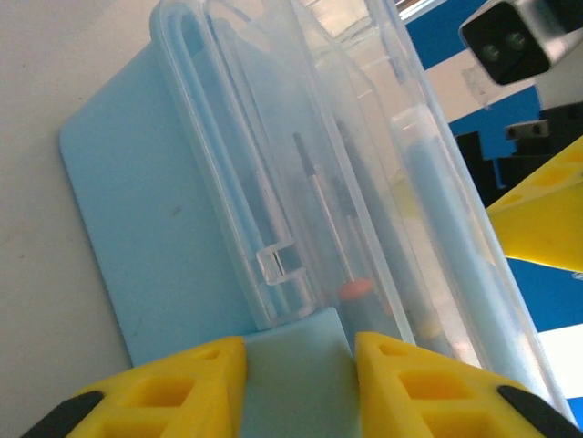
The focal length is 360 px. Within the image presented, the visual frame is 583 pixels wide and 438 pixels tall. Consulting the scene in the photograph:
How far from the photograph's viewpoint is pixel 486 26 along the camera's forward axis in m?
0.184

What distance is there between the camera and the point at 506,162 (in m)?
0.225

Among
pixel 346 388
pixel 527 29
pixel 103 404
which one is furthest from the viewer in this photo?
pixel 527 29

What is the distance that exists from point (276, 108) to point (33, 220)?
89 mm

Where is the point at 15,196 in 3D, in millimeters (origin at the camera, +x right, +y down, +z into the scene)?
(-90, -7, 116)

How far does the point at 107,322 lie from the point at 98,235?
31 mm

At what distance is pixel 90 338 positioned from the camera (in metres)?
0.120

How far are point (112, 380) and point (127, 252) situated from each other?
59 mm

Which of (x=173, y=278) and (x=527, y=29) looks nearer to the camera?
(x=173, y=278)

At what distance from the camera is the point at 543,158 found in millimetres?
197

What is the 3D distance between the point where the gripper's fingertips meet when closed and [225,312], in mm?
23

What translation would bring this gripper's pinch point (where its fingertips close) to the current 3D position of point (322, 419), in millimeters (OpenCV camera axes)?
(6, 14, -7)

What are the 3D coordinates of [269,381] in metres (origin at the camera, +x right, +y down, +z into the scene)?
(-0.006, 0.041, 0.089)

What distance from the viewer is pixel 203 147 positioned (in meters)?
0.096

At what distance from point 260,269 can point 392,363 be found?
3.9cm

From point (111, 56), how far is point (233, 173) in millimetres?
131

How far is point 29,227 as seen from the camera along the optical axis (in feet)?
0.382

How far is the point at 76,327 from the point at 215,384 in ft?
0.251

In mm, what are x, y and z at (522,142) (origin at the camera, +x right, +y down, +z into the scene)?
(137, -45, 210)

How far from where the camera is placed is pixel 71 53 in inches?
6.21

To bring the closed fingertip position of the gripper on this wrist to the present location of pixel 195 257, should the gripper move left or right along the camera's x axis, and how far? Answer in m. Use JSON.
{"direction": "left", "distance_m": 0.030}

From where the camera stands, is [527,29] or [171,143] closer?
[171,143]

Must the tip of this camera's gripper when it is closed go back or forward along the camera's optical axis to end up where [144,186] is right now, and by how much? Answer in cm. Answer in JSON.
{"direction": "forward", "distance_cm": 2.0}

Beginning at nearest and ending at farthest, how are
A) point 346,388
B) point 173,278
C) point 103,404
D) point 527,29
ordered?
point 103,404 < point 346,388 < point 173,278 < point 527,29

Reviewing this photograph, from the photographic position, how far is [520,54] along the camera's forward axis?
0.584 feet

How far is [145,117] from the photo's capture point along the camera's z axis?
110 millimetres
